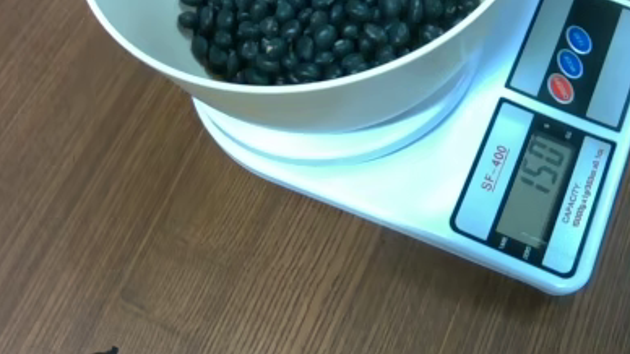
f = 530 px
From the camera's point of view, is pixel (512, 338) more than 0.5 meters away? Yes or no?
=> No
From the camera's point of view, is pixel (88, 179) more than 0.1 meters away? Yes or no?
=> Yes
From the camera's point of view, is pixel (283, 320) more than 0.5 meters away? Yes or no?
=> No
From the camera's point of view, is pixel (164, 125) more than 0.6 meters away? Yes or no?
=> No
From the camera's point of view, is pixel (216, 338) more than 0.18 meters away? Yes or no?
=> Yes
